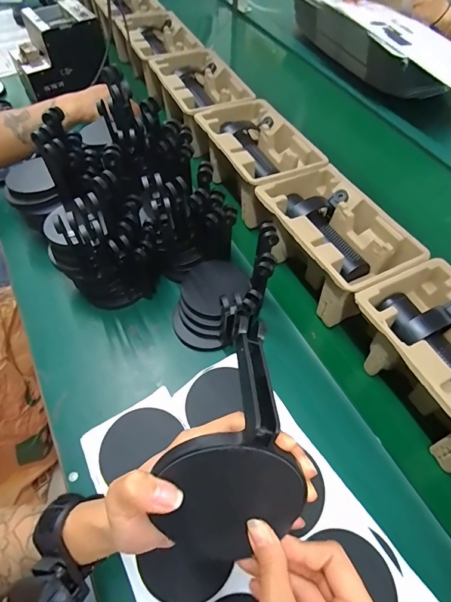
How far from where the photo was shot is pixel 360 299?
0.455m

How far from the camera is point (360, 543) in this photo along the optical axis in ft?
1.199

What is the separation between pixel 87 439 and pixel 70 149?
38.3 centimetres

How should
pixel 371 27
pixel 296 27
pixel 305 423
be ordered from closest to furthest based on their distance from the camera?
pixel 305 423 → pixel 371 27 → pixel 296 27

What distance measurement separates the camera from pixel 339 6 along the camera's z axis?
0.943 metres

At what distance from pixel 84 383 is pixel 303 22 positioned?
3.764ft

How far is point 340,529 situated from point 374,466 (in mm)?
144

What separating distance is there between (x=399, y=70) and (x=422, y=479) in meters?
0.848

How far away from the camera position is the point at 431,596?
1.143ft

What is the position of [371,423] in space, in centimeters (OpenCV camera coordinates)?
(20.5, 17.2, 52.9)

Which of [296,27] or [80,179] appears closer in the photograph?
[80,179]

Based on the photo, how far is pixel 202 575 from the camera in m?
0.355

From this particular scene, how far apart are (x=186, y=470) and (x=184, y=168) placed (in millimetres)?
479

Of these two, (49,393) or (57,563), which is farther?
(49,393)

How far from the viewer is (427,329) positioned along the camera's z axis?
1.432 ft

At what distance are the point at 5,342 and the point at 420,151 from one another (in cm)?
125.3

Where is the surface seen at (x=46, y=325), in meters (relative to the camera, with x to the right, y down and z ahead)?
(-0.255, 0.035, 0.539)

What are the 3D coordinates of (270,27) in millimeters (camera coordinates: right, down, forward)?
(141, -854, 1178)

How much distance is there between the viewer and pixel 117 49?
1.003 meters

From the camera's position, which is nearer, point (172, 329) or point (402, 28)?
point (172, 329)

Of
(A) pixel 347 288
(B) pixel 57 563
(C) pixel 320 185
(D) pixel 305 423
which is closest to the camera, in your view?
(B) pixel 57 563

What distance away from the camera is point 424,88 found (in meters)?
0.863

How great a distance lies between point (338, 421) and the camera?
1.722 ft
